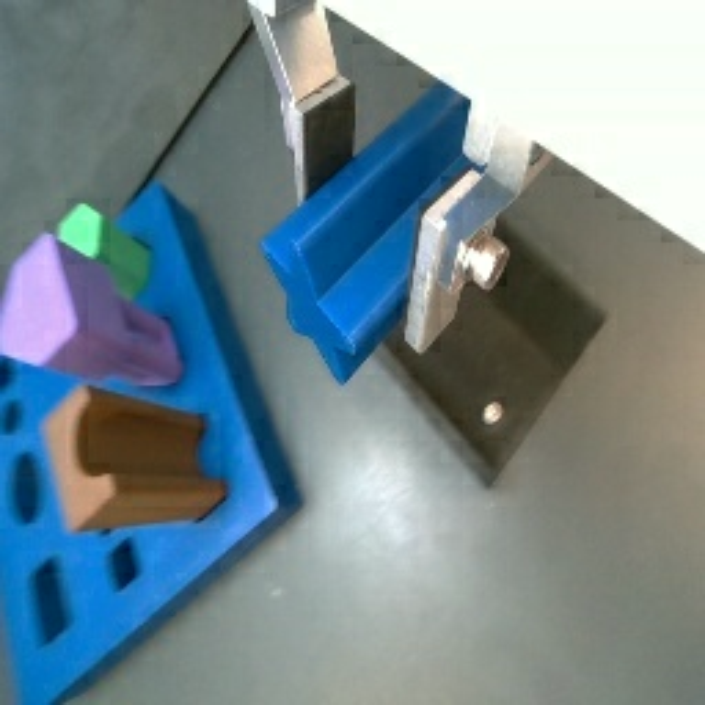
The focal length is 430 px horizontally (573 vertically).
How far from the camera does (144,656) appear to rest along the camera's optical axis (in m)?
0.344

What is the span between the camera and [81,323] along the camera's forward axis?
0.225 meters

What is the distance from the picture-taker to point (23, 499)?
1.154 ft

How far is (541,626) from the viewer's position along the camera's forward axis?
0.270 metres

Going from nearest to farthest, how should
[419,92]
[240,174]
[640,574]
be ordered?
[640,574] → [419,92] → [240,174]

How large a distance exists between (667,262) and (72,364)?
371 mm

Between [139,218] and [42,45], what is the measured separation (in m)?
0.143

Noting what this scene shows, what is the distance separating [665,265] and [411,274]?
0.830 ft

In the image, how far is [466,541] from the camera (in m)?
0.291

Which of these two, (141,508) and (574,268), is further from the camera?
(574,268)

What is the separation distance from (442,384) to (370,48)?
0.234 meters

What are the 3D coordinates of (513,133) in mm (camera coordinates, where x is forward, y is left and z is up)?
(96, -38, 37)

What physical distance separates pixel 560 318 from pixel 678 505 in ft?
0.360

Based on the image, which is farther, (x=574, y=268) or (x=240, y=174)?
(x=240, y=174)

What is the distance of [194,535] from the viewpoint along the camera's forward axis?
294 millimetres

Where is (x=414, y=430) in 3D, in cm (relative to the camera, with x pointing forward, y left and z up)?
(31.3, -5.1, -4.1)

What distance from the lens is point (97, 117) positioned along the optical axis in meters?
0.390

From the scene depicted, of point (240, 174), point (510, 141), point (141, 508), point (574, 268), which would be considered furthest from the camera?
point (240, 174)

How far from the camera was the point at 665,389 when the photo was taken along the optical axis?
0.272 meters

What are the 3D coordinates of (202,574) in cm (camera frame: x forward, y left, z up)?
(29.5, 9.7, -11.3)

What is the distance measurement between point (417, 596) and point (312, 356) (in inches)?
6.01

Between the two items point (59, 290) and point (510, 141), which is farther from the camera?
point (59, 290)

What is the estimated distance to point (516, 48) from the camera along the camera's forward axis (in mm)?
69
